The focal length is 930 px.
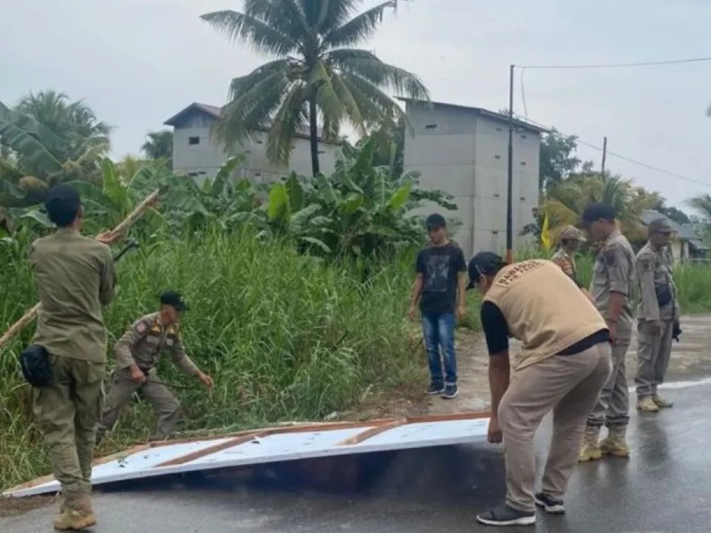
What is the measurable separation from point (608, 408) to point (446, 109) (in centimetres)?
3026

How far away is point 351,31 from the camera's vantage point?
30.1 m

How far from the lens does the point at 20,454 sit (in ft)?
23.8

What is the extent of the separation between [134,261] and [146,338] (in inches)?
96.0

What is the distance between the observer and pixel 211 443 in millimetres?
6791

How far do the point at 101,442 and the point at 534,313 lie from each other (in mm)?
4084

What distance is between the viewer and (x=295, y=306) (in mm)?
9924

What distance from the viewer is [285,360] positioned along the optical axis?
924 cm

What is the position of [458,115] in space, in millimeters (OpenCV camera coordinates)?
(4001, -5868, 36257)

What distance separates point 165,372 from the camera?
869 centimetres

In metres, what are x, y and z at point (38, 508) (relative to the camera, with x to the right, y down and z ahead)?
(-1.98, 1.51, 5.79)

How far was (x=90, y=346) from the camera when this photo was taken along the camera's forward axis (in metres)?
5.35

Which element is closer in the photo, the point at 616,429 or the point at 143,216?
the point at 616,429

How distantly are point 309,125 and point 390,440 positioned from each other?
2480 cm

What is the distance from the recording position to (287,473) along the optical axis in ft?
20.9

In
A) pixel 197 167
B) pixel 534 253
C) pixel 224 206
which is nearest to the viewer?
pixel 224 206

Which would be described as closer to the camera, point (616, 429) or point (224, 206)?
point (616, 429)

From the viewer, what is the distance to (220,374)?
8739 millimetres

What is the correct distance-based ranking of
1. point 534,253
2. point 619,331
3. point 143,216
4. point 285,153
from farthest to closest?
point 285,153 > point 534,253 > point 143,216 > point 619,331

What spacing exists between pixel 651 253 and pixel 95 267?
16.5 ft

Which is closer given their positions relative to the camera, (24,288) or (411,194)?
(24,288)

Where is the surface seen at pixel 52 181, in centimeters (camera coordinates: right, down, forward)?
(-950, -267, 2909)

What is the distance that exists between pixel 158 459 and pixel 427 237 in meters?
10.8
